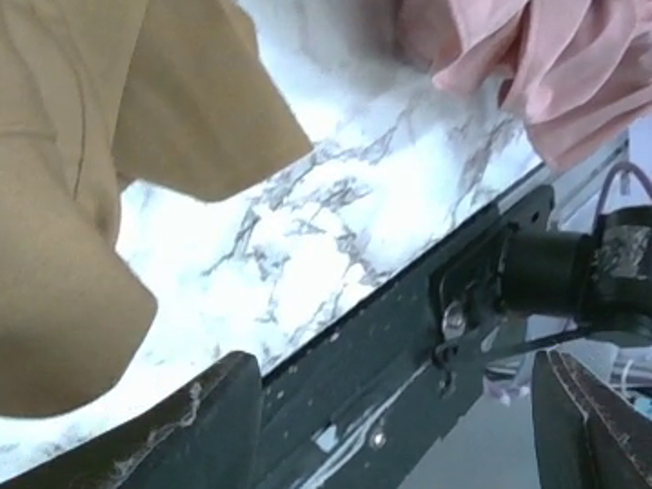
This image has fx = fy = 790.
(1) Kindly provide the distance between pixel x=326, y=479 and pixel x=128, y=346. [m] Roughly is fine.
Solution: 0.29 metres.
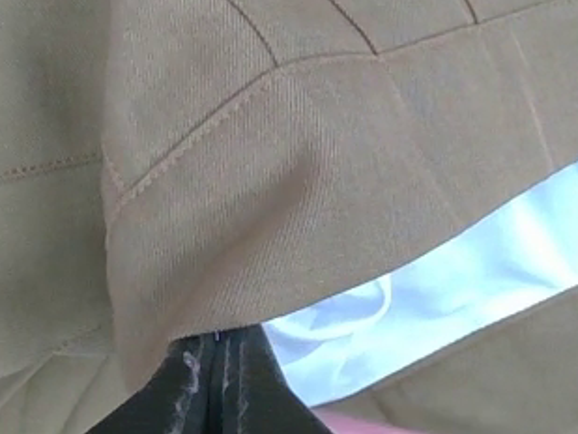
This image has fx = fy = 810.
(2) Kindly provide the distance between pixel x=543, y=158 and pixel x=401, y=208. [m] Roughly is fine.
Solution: 0.08 metres.
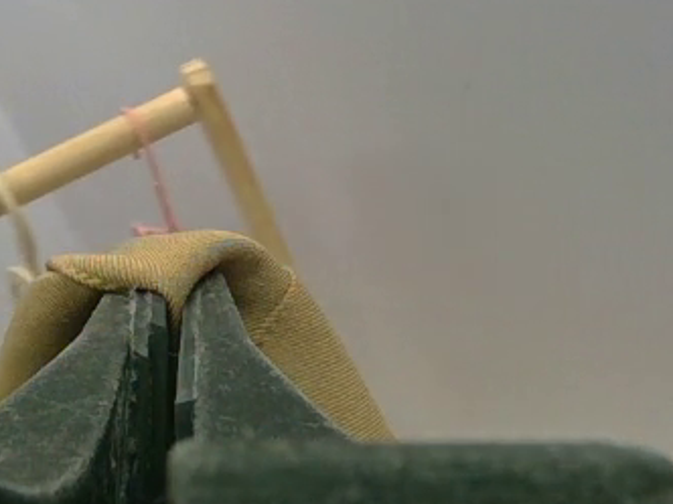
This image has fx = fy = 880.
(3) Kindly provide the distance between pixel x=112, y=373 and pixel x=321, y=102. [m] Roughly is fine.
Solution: 0.68 metres.
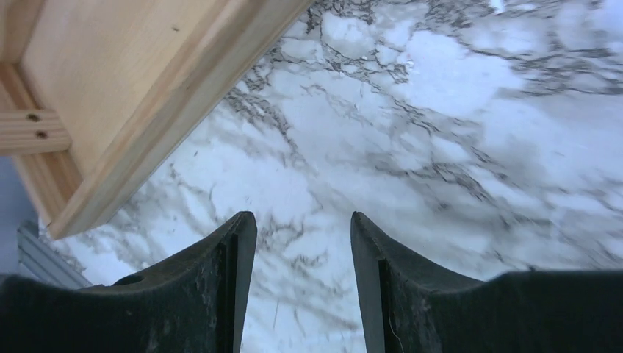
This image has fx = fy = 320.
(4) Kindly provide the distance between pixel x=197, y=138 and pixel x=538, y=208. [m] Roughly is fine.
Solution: 0.25 metres.
